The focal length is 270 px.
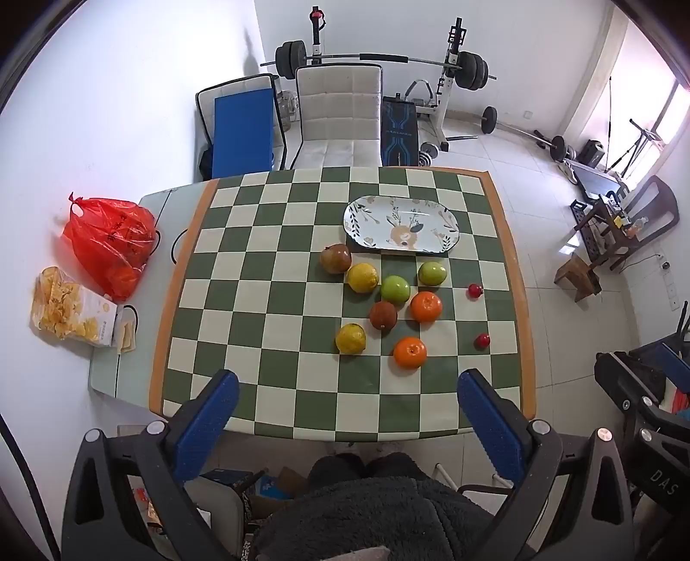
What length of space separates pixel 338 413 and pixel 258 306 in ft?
0.90

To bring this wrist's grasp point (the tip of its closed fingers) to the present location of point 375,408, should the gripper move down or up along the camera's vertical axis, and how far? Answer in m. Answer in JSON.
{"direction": "down", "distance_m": 0.178}

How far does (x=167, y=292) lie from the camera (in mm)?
556

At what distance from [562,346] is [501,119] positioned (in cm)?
219.7

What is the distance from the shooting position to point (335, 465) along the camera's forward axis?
2.068 feet

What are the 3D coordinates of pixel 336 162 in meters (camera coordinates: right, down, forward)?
(-0.052, -0.607, 1.117)

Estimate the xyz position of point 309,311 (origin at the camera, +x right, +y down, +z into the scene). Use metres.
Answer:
(-0.077, 0.036, 0.534)

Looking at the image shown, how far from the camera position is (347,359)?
1.625 feet

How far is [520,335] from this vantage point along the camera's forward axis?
1.637 ft

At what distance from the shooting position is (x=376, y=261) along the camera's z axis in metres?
0.57

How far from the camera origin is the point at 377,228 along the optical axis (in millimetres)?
600

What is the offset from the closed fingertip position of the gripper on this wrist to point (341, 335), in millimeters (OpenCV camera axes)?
(-10, 40, 338)

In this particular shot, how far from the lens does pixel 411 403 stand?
459 mm

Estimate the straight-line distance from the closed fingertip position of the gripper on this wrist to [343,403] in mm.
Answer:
373

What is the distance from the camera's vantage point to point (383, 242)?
584 millimetres

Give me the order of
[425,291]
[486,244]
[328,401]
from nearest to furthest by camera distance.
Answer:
1. [328,401]
2. [425,291]
3. [486,244]

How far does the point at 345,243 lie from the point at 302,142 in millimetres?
931

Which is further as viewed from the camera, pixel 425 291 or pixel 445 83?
pixel 445 83

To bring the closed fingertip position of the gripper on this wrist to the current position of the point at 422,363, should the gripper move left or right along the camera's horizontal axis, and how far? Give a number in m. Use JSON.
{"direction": "right", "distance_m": 0.138}

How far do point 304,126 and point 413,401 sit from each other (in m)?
1.27

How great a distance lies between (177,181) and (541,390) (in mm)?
2077

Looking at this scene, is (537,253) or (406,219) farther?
(537,253)

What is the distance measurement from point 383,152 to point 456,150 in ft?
2.37

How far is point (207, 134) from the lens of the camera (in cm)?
105.3

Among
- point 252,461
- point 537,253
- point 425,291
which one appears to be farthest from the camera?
point 537,253

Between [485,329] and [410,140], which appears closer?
[485,329]

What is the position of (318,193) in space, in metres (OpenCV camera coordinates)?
(-0.076, -0.260, 0.655)
